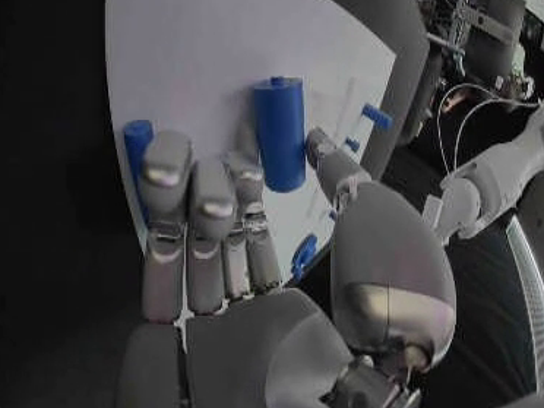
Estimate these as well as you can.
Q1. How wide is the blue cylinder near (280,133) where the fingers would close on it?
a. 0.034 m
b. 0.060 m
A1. a

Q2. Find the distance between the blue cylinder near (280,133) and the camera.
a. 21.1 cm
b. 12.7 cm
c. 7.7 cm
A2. b

